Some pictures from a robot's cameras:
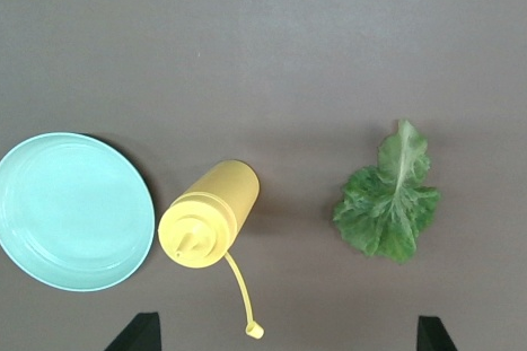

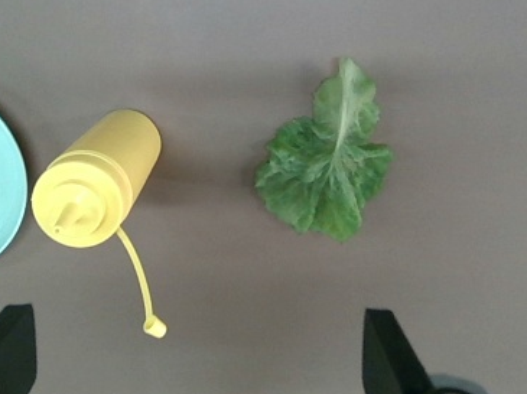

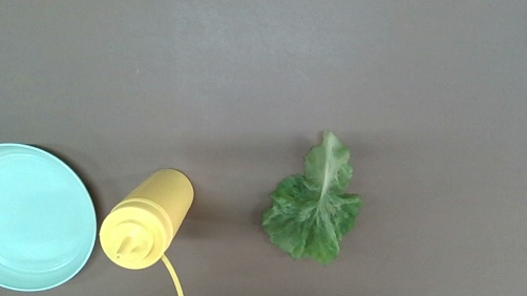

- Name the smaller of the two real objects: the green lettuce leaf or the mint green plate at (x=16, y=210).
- The green lettuce leaf
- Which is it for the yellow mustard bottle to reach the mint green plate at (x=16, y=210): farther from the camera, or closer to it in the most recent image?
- Farther
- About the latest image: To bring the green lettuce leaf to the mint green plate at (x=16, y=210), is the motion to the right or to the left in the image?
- Left
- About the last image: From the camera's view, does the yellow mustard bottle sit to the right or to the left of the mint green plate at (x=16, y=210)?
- Right
